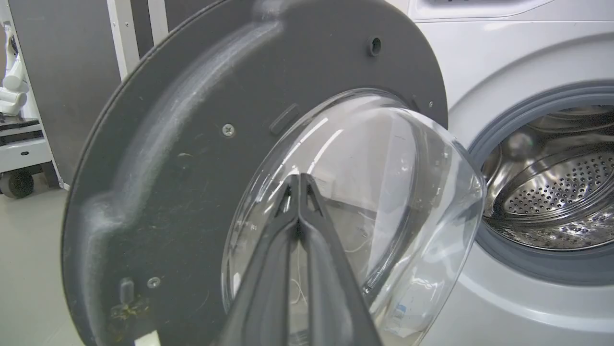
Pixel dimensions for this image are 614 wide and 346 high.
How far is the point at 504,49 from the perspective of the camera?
323 mm

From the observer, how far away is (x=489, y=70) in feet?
1.114

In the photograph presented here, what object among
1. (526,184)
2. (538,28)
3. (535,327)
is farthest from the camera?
(526,184)

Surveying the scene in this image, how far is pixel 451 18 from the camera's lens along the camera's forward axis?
0.345 meters

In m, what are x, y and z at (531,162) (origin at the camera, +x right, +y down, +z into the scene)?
(0.646, -0.016, 0.638)

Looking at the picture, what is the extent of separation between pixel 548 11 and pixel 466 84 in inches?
5.18

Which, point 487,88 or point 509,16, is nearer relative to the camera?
point 509,16

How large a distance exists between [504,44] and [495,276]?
414 mm

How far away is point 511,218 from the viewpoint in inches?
27.08

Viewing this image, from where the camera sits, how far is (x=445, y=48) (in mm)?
358

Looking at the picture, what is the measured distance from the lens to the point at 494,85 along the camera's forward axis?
35.3 centimetres

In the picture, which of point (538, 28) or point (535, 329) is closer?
point (538, 28)

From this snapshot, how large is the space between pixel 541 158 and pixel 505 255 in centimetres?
40.2

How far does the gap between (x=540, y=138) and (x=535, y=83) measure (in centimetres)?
42.4

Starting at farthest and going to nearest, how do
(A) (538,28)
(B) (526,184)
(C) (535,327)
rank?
(B) (526,184), (C) (535,327), (A) (538,28)

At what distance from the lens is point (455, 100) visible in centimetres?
37.3

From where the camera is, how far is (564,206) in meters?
0.588

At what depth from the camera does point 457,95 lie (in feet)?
1.209

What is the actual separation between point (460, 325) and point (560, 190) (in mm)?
481

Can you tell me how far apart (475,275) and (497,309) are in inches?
2.79

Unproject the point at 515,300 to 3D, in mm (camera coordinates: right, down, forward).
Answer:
(407, 256, 428)

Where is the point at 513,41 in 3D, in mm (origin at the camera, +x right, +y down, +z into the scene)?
(297, -182, 316)

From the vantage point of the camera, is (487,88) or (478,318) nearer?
(487,88)
